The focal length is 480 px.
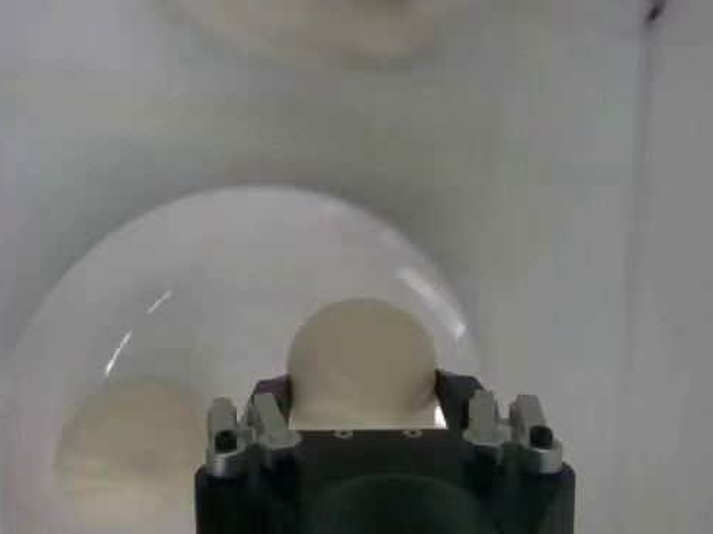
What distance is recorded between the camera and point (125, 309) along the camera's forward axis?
288 mm

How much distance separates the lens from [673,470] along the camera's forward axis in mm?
390

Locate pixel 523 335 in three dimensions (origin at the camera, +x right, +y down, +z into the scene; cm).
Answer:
(13.7, 5.7, 39.5)

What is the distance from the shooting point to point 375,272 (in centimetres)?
33.6

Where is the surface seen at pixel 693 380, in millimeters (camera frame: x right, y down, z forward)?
(268, 91, 382)

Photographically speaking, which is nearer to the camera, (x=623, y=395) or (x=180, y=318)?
(x=180, y=318)

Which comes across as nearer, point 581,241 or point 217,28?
point 217,28

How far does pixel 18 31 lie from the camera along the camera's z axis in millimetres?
280

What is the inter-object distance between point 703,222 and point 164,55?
420 mm

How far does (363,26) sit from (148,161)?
0.598ft

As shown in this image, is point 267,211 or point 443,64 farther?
point 443,64

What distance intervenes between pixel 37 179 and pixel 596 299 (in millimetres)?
432

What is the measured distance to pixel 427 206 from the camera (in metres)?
0.368

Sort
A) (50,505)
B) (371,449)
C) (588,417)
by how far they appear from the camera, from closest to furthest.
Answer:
(371,449)
(50,505)
(588,417)

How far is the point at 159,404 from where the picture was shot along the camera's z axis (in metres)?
0.298

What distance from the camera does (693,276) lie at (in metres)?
0.389

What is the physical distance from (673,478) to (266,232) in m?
0.380

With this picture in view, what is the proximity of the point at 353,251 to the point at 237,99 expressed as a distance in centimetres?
12.9

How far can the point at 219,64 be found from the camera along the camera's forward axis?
1.044 feet

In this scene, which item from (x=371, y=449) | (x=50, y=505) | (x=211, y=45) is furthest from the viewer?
(x=211, y=45)

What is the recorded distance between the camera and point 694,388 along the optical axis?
38.0cm

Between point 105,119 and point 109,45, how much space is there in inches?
1.85

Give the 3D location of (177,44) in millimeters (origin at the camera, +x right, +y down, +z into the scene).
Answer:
(-117, -145, 310)
